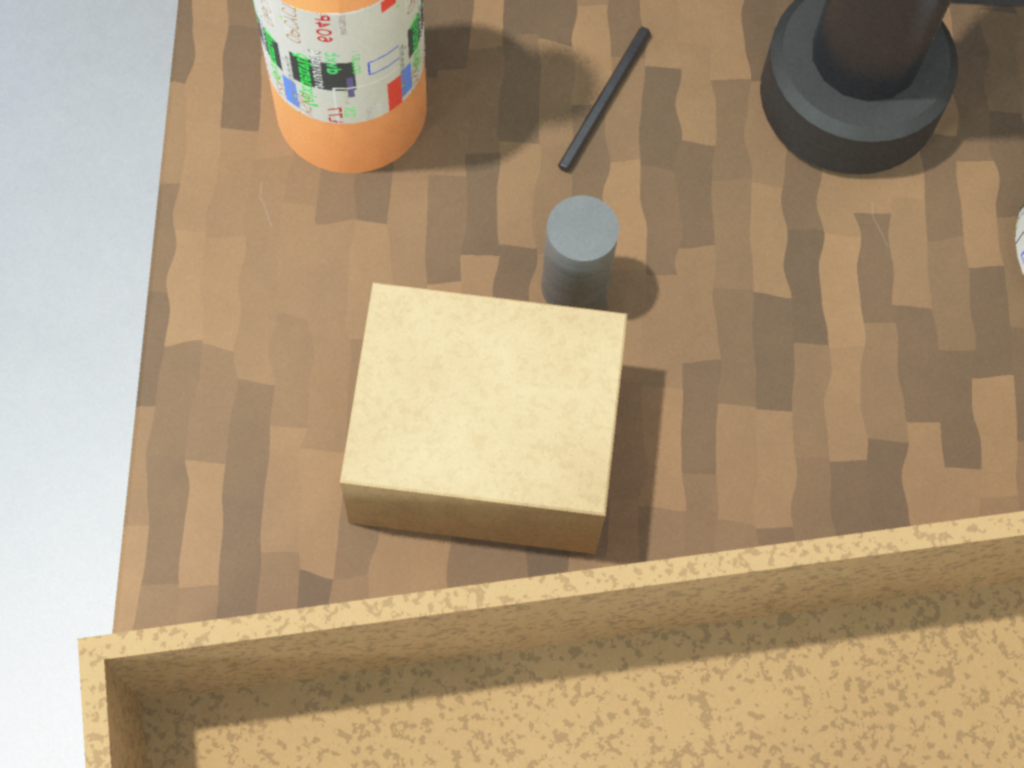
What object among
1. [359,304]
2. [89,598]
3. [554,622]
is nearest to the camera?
[554,622]

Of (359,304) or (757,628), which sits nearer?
(757,628)

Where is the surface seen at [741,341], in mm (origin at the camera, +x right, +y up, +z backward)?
(87, 16, -687)

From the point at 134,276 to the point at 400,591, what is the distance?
1035 mm

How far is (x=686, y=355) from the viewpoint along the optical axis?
68.4cm

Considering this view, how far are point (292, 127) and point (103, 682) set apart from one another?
235mm

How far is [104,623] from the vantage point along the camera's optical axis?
4.960 ft

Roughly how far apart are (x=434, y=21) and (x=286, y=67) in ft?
0.35

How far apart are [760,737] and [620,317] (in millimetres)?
155

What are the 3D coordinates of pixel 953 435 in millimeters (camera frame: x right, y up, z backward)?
(166, -19, -675)

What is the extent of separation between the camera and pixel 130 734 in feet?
1.95

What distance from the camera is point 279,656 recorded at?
0.59 meters

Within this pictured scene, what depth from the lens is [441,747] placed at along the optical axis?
627mm

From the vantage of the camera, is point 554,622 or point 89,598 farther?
point 89,598

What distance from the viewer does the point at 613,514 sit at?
0.66m

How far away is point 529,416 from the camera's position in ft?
2.04

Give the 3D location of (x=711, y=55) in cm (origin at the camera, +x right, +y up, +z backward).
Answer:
(8.1, 13.3, -73.1)

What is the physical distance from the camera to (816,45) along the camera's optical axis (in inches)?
26.91

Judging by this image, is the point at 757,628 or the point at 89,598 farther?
the point at 89,598

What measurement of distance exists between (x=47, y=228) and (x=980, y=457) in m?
1.15

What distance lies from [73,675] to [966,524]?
41.86 inches

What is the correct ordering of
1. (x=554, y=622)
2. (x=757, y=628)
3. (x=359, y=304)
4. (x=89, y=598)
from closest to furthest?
(x=554, y=622) < (x=757, y=628) < (x=359, y=304) < (x=89, y=598)

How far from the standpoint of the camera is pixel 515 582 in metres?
0.57
